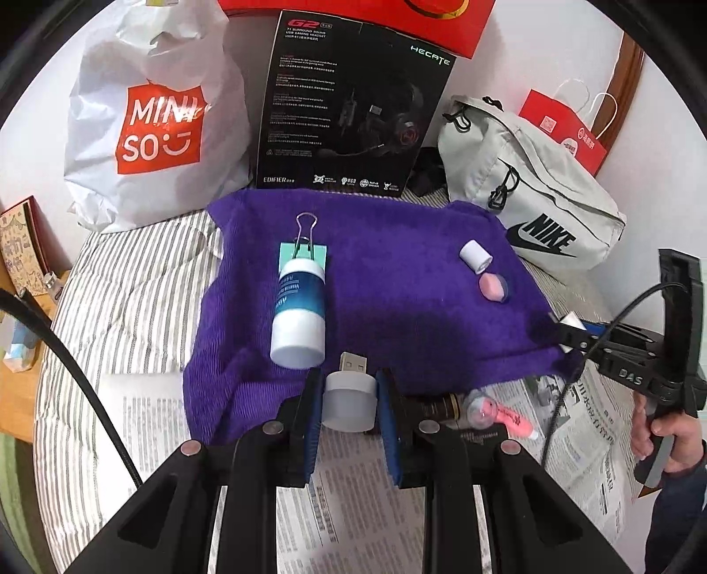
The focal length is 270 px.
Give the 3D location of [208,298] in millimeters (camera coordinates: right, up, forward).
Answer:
(-96, 6, 169)

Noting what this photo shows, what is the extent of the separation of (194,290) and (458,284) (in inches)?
10.35

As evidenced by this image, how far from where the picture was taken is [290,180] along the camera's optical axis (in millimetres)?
314

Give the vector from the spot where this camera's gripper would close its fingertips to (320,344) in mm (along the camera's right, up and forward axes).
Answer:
(-18, 11, 37)

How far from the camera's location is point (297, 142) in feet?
0.90

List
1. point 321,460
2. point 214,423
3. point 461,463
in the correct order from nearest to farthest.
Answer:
1. point 461,463
2. point 214,423
3. point 321,460

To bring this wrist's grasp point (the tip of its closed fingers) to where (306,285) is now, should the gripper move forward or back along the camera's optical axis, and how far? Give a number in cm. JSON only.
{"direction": "forward", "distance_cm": 5.6}

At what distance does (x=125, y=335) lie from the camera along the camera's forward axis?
165mm

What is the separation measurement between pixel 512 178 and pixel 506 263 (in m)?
0.12

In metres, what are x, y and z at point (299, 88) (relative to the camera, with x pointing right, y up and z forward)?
(-0.053, 0.233, 0.217)

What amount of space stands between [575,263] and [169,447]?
21.89 inches

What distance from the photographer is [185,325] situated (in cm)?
18.7

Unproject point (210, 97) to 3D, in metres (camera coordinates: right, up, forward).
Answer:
(-0.110, 0.167, 0.146)

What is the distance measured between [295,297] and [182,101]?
0.19 meters

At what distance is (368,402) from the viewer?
0.11 meters

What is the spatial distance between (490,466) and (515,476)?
13 mm

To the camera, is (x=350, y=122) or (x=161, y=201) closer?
(x=161, y=201)

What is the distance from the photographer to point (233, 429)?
0.13 metres

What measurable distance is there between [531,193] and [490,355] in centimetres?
24.4

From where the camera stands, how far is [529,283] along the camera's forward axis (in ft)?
0.91

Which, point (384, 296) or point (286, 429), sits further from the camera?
point (384, 296)

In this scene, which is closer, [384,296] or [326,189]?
[384,296]

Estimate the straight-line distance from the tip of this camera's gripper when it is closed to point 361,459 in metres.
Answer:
0.07

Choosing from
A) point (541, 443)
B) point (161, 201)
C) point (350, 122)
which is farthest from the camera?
point (350, 122)

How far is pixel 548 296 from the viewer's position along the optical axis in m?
0.33

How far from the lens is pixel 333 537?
12.2 centimetres

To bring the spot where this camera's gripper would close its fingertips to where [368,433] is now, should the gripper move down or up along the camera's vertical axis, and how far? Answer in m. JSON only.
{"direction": "down", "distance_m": 0.051}
